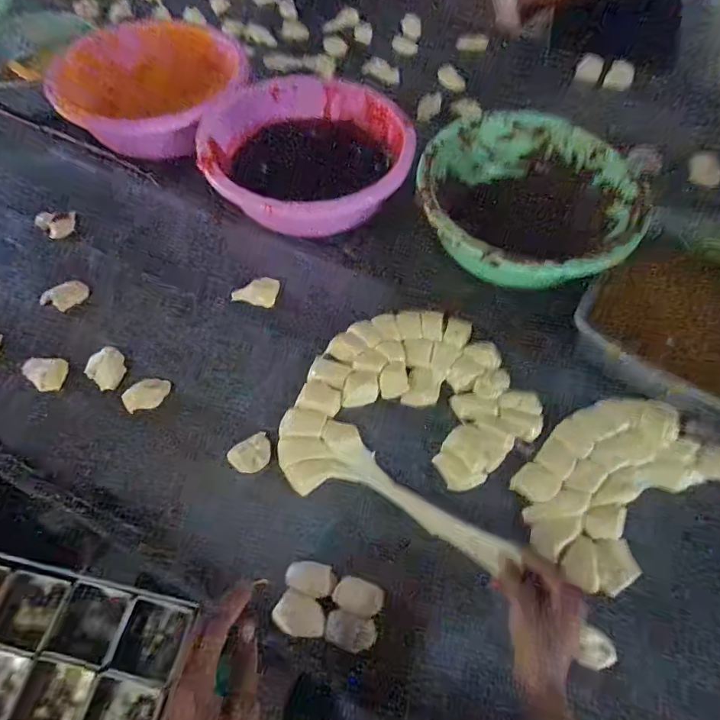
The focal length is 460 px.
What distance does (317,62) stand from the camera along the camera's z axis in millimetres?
1058

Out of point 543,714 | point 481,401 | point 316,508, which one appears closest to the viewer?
point 543,714

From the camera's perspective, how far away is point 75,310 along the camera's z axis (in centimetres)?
73.3

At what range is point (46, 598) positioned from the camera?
789 millimetres

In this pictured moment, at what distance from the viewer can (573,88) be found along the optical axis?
109.4cm

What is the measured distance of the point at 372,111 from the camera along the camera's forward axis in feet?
2.734

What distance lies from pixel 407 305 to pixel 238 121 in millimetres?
462

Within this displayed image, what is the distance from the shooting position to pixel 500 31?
1088 mm

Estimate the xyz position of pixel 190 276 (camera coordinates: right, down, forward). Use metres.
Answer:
(-0.287, -0.141, 0.778)

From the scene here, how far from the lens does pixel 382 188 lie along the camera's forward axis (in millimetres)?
734

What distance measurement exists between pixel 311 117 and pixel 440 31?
20.76 inches

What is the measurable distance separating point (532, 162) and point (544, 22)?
511 millimetres

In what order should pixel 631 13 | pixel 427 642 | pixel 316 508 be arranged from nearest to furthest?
pixel 427 642 < pixel 316 508 < pixel 631 13

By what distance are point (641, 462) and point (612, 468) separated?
4.2 centimetres

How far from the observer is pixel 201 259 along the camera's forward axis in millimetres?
792

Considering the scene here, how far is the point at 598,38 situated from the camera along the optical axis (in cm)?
102.6

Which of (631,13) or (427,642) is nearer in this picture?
(427,642)

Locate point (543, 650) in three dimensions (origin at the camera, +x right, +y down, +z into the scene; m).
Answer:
(0.173, 0.273, 0.436)

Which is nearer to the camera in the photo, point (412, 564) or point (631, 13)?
point (412, 564)

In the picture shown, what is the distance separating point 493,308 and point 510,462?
229 millimetres

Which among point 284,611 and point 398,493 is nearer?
point 284,611

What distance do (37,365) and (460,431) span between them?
0.616 m

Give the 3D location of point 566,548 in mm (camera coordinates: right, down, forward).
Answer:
(252, 229, 558)
